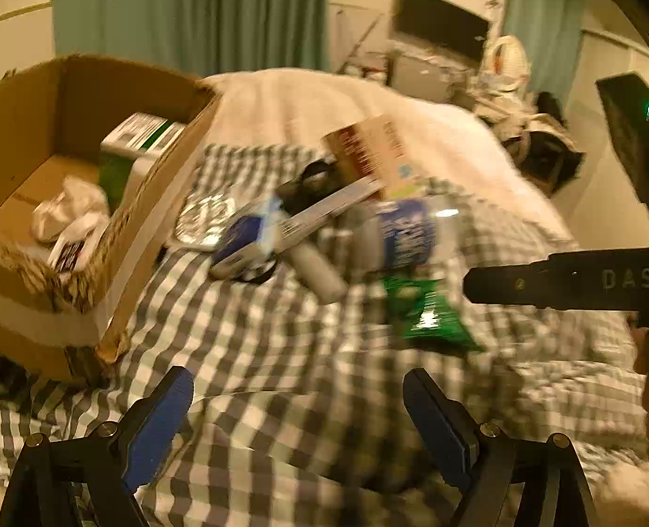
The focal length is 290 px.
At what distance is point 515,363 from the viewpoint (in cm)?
17.6

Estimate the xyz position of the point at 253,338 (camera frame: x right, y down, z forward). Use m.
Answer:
(-0.048, 0.051, 0.188)

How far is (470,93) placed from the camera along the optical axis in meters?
1.690

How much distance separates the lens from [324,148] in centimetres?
38.7

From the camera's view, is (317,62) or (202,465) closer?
(202,465)

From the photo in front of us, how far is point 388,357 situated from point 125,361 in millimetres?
166

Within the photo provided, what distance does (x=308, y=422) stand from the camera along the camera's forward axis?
11.8 cm

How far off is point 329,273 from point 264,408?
0.432ft

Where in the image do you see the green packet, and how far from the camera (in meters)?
(426, 313), 0.194 meters

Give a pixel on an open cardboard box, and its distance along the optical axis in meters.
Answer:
(75,262), 0.137 meters

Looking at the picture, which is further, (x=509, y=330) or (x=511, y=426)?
(x=509, y=330)

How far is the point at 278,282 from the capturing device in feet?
0.745

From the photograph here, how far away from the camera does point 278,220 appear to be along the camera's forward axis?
0.785ft

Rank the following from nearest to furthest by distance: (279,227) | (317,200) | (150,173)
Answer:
(150,173) → (279,227) → (317,200)

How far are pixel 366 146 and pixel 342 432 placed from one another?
0.785 ft

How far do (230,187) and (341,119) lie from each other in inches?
9.27

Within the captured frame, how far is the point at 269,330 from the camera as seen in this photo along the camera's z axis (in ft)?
0.638

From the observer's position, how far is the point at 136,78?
211 millimetres

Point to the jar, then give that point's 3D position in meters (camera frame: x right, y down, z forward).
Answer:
[407, 238], at (0.066, -0.020, 0.223)

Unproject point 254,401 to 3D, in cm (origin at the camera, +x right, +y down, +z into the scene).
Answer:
(-3.3, 6.6, 12.4)
